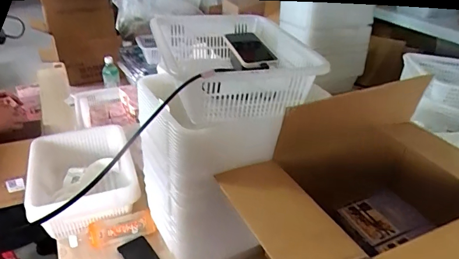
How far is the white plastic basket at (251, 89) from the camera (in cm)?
73.4
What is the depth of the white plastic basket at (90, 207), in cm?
106.9
